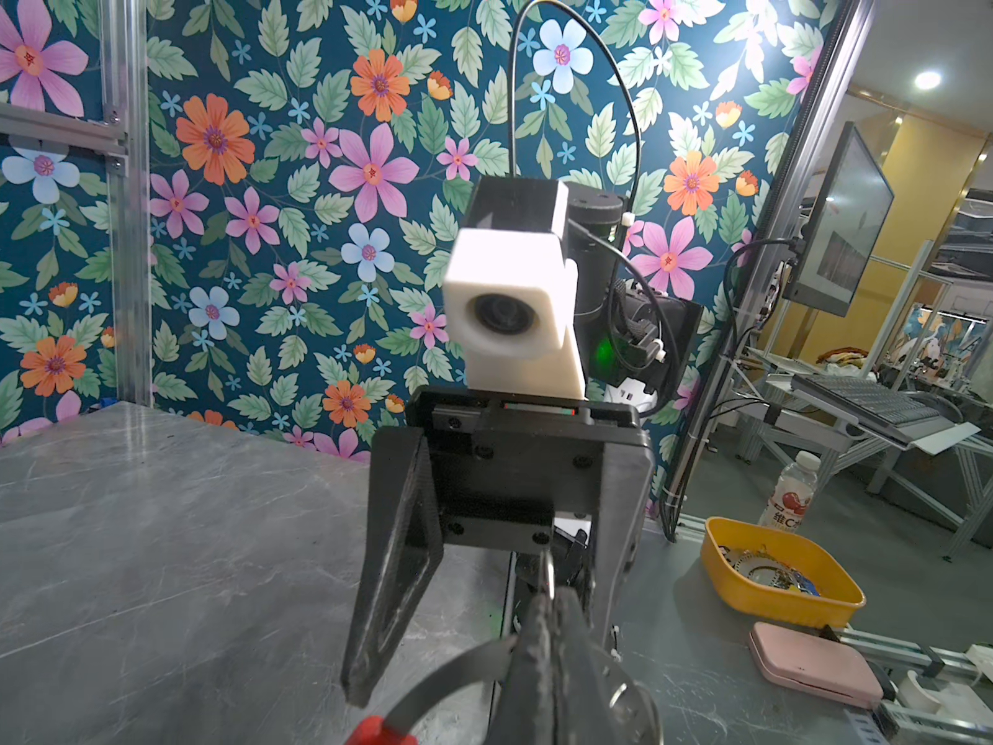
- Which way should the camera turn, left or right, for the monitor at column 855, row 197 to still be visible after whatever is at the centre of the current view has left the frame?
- Right.
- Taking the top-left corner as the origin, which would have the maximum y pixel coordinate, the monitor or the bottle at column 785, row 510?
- The bottle.
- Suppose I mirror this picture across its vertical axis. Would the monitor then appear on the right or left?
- Left.
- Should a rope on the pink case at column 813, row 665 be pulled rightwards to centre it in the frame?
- No.
